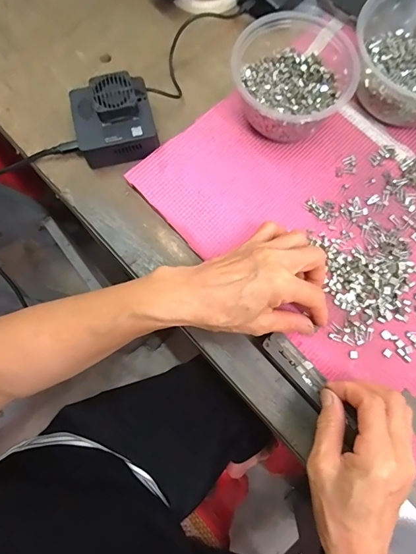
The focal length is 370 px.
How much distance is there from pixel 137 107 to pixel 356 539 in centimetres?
40.7

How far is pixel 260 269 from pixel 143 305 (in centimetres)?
9.6

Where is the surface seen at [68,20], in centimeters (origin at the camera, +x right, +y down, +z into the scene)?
(-15.5, -28.5, 44.8)

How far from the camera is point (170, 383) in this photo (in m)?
0.577

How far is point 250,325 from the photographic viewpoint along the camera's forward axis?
29.6cm

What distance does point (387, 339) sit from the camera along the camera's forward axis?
1.094 ft

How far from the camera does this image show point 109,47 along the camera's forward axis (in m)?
0.447

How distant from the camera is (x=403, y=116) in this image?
1.223 feet

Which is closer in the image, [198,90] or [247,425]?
[198,90]

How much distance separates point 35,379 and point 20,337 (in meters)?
0.044

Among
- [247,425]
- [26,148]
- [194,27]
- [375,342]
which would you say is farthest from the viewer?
[247,425]

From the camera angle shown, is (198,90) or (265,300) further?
(198,90)

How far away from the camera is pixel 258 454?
823 mm

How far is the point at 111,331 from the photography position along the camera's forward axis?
0.972 ft

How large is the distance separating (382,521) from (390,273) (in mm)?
213

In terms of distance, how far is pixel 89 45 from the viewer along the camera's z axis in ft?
1.456

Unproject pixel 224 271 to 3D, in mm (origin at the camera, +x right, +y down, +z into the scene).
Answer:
(13, -3, 294)

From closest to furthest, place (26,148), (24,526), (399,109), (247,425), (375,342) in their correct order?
(24,526), (375,342), (399,109), (26,148), (247,425)

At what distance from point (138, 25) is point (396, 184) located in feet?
1.130

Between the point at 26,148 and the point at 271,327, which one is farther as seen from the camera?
the point at 26,148

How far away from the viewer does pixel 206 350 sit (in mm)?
354

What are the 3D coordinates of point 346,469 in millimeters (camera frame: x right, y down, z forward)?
(95, 133, 240)

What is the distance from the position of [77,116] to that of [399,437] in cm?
40.4
